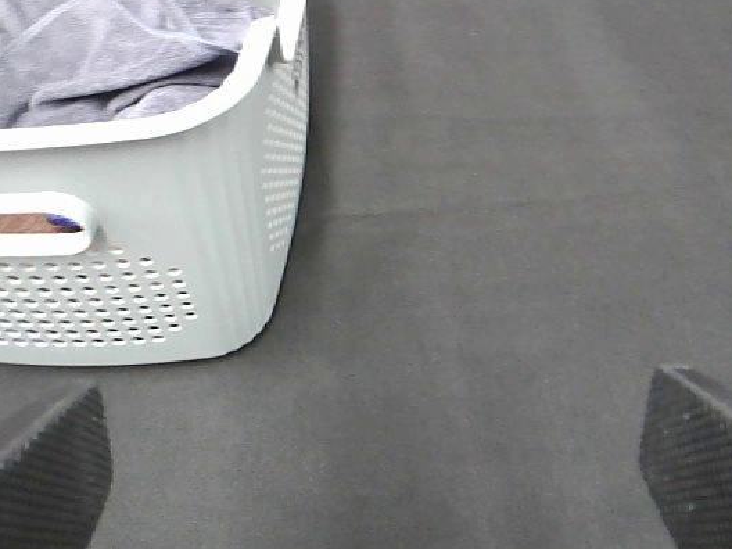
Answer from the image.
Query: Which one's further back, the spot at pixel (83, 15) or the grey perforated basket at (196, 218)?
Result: The spot at pixel (83, 15), it's more distant.
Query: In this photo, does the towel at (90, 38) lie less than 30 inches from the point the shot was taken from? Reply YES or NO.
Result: YES
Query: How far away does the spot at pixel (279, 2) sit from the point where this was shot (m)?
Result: About 0.565 metres from the camera.
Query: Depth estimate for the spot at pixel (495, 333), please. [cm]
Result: Maybe 41.9 centimetres.
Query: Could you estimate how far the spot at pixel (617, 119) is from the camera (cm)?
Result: Depth: 53.1 centimetres.
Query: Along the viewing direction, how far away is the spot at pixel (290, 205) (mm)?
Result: Around 433 millimetres.
